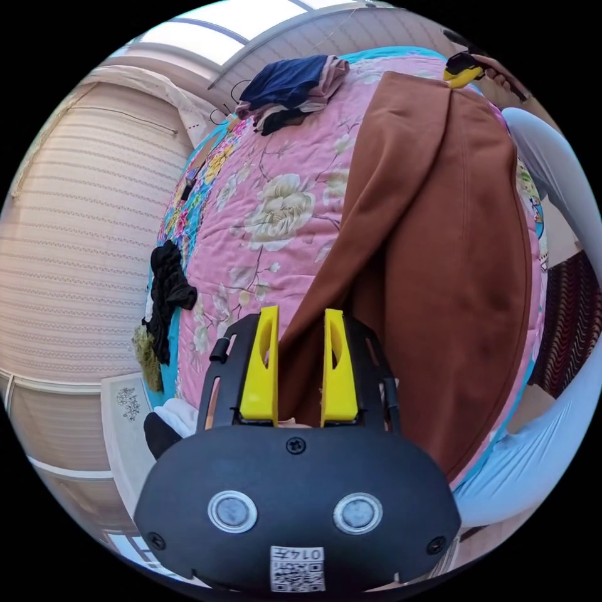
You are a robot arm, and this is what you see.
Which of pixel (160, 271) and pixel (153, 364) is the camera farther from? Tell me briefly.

pixel (153, 364)

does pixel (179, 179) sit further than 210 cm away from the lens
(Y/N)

N

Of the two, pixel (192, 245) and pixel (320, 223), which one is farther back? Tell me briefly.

Pixel (192, 245), it's more distant.

